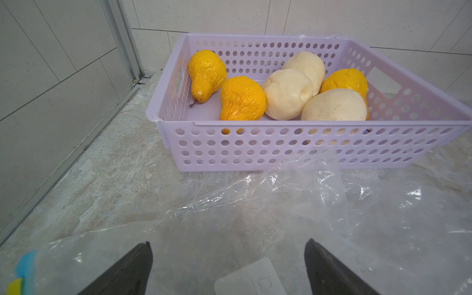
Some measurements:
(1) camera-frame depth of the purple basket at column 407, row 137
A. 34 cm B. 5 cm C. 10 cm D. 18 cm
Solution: D
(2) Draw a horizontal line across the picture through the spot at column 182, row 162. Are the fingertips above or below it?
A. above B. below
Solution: B
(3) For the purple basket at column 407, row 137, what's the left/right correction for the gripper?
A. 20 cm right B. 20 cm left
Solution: A
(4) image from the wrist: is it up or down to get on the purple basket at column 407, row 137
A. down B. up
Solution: B
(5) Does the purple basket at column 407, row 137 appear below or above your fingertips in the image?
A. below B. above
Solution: B
